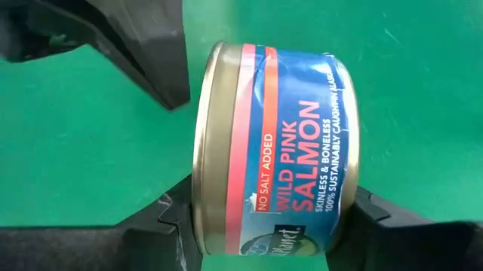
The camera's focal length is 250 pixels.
* **the tin maximum length:** 2.8 inches
* **the tin camera range:** 2.7 inches
* **width across the tin:** 1.9 inches
